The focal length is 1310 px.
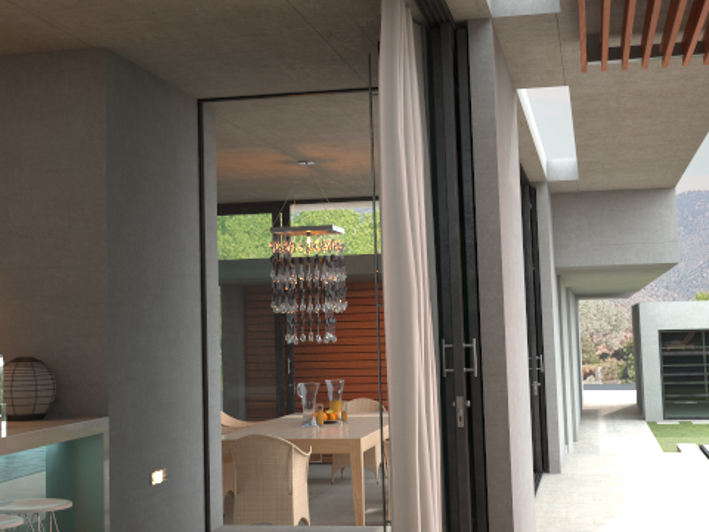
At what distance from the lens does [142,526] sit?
7.61 metres

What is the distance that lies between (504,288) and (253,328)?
9680 mm

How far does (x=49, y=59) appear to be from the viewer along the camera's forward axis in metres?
7.28

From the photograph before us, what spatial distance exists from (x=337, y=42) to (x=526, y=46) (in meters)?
1.14

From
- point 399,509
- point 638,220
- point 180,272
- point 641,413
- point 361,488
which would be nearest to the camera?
point 399,509

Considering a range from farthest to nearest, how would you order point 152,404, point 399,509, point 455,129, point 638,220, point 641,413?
point 641,413, point 638,220, point 152,404, point 455,129, point 399,509

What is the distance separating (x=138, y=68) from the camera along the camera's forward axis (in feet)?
25.5

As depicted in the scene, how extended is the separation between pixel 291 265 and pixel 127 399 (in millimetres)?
5228

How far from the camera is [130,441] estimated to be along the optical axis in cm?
746

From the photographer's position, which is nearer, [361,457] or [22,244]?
[22,244]

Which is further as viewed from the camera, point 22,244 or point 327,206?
point 327,206

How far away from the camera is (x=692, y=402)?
31359 millimetres

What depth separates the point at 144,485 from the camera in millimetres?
7657

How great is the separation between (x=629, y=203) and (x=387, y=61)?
10.5 m

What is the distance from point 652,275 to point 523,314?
40.6ft

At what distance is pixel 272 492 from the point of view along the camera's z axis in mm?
10000

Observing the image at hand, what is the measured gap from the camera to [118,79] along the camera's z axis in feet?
24.4

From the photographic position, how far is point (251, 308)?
16.3 meters

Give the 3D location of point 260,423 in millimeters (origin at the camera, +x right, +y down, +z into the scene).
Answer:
(-948, 1574, 13232)

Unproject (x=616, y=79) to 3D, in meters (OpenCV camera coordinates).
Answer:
(1.75, -1.25, 8.75)

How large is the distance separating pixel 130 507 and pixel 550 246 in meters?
8.53

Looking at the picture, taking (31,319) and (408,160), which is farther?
(31,319)

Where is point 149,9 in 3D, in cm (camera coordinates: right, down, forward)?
(-102, -128, 642)
